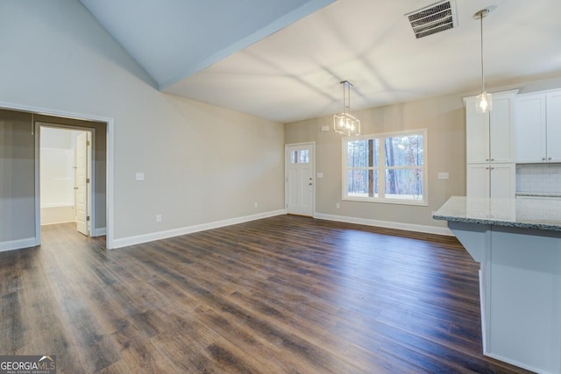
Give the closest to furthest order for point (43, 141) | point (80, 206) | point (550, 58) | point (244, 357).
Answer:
1. point (244, 357)
2. point (550, 58)
3. point (80, 206)
4. point (43, 141)

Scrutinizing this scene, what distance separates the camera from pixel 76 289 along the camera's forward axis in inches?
95.8

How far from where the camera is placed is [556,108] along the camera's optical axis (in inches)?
134

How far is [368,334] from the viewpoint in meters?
1.73

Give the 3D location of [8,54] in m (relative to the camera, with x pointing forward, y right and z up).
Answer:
(2.93, -3.37, 1.64)

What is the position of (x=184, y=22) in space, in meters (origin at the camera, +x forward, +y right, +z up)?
(2.95, -1.20, 2.06)

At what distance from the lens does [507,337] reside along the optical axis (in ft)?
4.75

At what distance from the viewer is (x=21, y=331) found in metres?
1.76

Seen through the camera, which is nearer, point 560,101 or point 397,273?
point 397,273

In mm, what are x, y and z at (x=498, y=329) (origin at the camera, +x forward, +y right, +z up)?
(1470, 1355, -889)

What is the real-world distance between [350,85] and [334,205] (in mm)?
2978

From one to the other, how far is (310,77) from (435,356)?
11.9 feet

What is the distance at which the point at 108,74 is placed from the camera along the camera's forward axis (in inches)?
146

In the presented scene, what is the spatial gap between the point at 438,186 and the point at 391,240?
159cm

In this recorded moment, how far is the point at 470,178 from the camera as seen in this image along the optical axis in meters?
3.92

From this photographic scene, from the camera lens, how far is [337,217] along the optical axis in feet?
19.5

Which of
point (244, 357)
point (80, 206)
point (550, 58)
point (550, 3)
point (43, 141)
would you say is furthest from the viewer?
point (43, 141)

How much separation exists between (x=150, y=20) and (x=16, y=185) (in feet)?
11.1

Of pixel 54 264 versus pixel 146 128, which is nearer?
pixel 54 264

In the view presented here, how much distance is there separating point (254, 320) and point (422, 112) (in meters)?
4.89

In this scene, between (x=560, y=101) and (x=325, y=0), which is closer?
(x=325, y=0)

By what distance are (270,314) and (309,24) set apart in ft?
9.29

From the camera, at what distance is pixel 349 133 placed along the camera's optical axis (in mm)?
4109
